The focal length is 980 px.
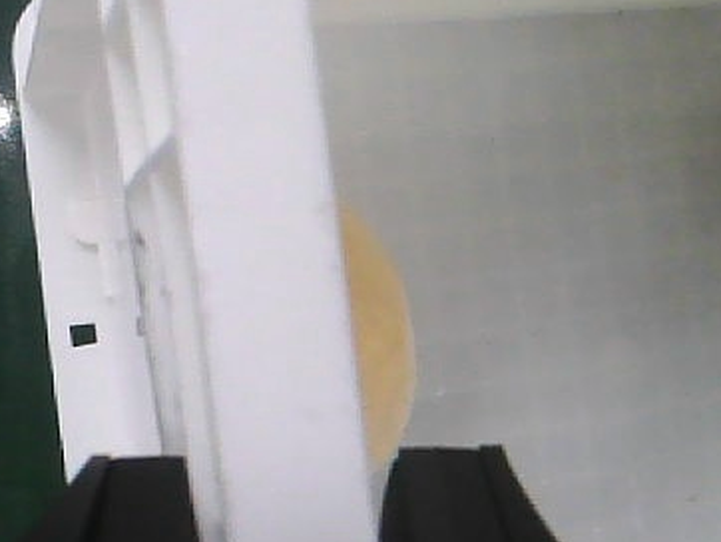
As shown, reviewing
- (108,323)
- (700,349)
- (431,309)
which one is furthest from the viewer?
(700,349)

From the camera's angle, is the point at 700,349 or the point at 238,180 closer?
the point at 238,180

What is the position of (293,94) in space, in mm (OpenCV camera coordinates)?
(-7, -17, 95)

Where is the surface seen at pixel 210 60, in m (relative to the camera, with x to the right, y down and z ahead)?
(-0.015, -0.020, 0.094)

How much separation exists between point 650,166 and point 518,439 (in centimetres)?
11.5

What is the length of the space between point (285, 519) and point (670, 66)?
1.090 feet

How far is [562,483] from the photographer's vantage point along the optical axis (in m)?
0.36

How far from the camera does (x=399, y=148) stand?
0.34 metres

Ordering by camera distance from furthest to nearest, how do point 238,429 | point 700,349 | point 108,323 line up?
point 700,349 > point 108,323 > point 238,429

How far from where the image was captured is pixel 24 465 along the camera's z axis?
324mm

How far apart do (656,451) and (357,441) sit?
0.999ft

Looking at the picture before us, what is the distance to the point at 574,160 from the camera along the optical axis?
0.37 meters

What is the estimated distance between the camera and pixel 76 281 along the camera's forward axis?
312 millimetres

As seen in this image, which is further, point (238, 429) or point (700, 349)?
point (700, 349)

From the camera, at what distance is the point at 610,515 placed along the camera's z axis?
0.36m

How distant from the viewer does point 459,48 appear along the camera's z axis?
13.86 inches

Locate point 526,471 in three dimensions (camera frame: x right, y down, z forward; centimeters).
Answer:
(5.8, 7.1, 35.1)

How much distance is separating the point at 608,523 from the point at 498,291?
9.3 centimetres

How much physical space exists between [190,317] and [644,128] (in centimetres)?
31.3

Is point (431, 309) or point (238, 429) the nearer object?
point (238, 429)

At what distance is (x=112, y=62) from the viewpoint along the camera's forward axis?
0.513 feet

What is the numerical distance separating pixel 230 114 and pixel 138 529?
4.1 centimetres

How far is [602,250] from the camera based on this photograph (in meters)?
0.37
